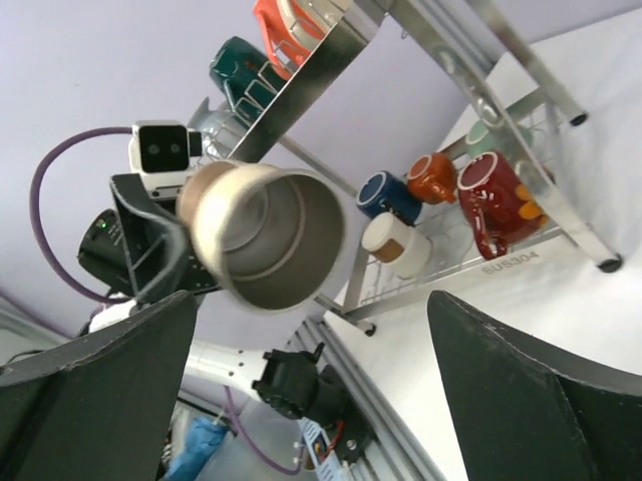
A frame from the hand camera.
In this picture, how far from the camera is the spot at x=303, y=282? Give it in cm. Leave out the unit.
21.7

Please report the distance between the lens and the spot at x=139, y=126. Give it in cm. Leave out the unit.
32.2

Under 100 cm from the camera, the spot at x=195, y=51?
yes

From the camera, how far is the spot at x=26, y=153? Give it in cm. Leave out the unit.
70.6

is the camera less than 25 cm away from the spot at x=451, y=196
no

